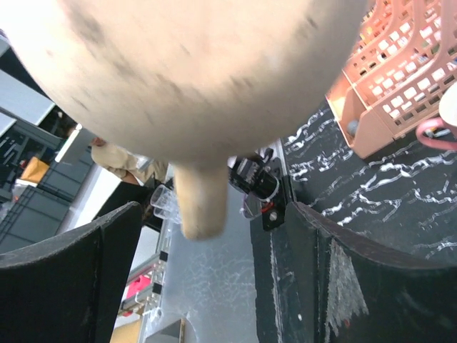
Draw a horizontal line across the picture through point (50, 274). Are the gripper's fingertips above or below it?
above
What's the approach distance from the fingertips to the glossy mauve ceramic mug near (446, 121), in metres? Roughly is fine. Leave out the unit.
0.17
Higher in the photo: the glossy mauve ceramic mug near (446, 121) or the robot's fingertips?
the glossy mauve ceramic mug near (446, 121)
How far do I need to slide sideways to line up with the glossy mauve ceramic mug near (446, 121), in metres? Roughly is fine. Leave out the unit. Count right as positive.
0.27
